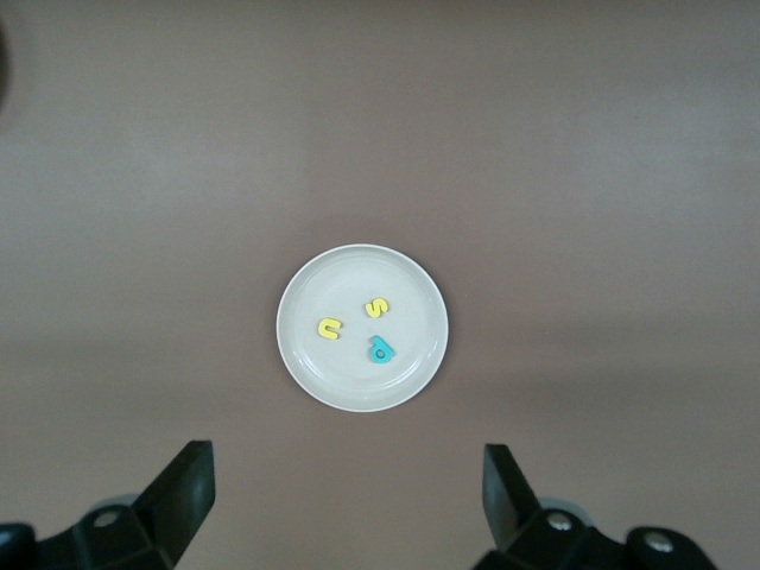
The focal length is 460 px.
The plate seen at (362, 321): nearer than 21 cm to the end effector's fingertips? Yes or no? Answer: no
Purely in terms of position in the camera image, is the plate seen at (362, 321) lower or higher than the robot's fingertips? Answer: higher
